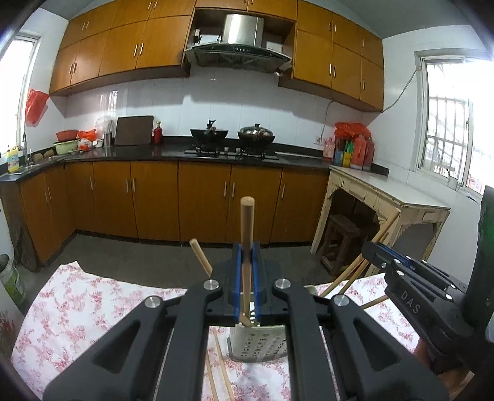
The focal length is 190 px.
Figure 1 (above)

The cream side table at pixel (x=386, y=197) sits 0.8 m from the camera.
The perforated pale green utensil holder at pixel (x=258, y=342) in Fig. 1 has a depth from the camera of 0.2 m.
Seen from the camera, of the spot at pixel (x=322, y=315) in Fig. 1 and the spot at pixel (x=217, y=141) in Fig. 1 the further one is the spot at pixel (x=217, y=141) in Fig. 1.
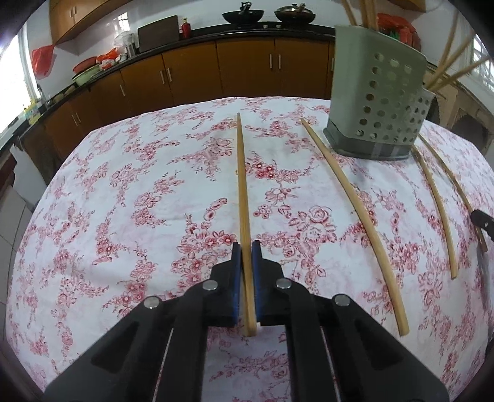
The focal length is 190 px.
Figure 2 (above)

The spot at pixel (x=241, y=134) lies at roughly 0.2 m from the camera.
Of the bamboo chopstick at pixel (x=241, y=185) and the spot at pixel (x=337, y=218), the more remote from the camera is the bamboo chopstick at pixel (x=241, y=185).
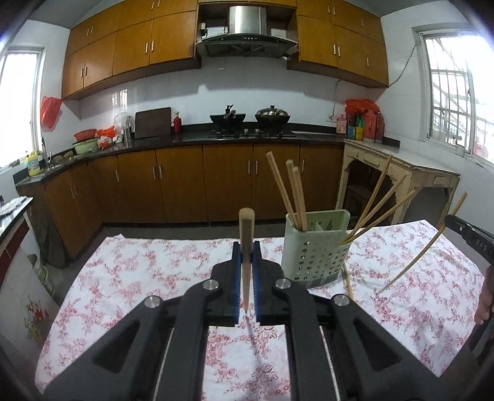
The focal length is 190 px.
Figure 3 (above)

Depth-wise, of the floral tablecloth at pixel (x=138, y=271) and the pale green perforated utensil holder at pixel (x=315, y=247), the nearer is the pale green perforated utensil holder.
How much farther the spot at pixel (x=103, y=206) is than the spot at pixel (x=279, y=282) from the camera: 1.4 m.
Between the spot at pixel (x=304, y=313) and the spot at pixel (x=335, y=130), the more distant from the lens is the spot at pixel (x=335, y=130).
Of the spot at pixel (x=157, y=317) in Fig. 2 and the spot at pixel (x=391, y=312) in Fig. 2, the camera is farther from the spot at pixel (x=391, y=312) in Fig. 2.
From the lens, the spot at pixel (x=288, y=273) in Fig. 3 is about 0.3 m away.
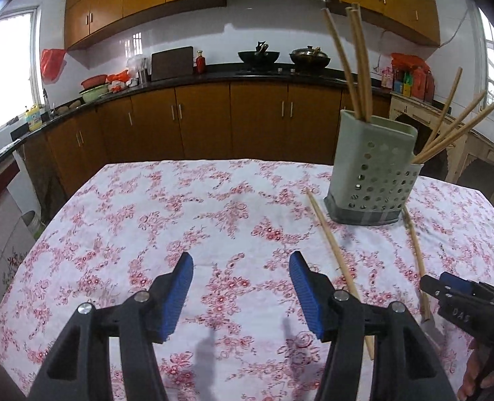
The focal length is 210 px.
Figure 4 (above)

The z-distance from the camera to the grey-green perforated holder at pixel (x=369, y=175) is 0.2 m.
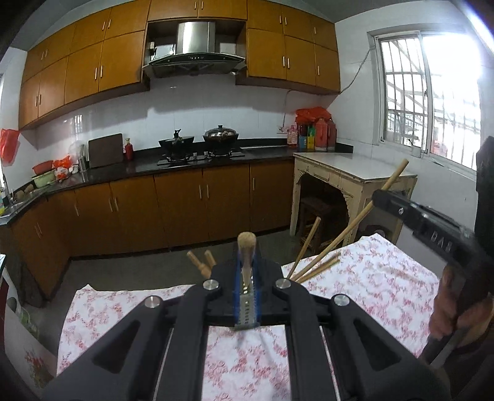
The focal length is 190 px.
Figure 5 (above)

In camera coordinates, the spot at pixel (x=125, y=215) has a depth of 1.3 m.
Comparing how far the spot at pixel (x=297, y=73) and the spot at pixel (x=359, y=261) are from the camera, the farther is the spot at pixel (x=297, y=73).
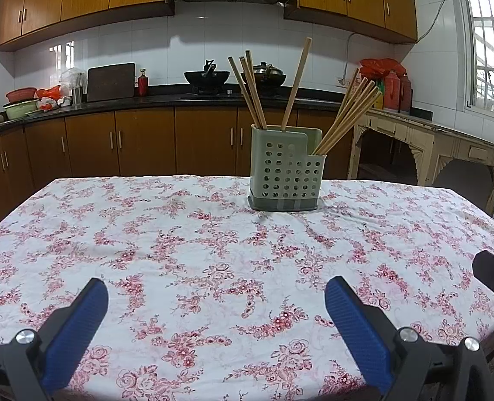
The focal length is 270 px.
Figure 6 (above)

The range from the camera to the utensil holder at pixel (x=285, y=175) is 0.5 m.
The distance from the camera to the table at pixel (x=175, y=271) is 0.3 m.
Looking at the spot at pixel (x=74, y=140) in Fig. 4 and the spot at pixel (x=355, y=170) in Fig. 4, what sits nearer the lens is the spot at pixel (x=355, y=170) in Fig. 4.
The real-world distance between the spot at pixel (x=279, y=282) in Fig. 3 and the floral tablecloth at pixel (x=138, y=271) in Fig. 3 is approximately 0.4 m.
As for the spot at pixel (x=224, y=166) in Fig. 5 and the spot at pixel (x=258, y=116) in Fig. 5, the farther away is the spot at pixel (x=258, y=116) in Fig. 5.
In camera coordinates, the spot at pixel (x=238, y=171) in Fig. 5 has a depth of 1.5 m.
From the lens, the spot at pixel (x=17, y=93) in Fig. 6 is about 1.4 m away.
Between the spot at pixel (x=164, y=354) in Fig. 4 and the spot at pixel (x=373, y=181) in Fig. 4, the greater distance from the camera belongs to the spot at pixel (x=373, y=181) in Fig. 4.
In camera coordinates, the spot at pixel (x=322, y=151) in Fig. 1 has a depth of 2.0 m.
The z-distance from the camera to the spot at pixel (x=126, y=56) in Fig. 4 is 1.5 m.
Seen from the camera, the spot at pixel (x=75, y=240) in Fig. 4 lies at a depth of 0.2 m.
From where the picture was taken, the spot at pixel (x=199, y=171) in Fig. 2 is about 0.2 m away.
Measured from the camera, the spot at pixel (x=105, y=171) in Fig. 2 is 0.2 m away.
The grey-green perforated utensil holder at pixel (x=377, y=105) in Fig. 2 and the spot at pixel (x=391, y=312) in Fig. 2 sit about 0.2 m from each other.
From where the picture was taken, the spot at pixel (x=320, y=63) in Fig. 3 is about 1.3 m away.
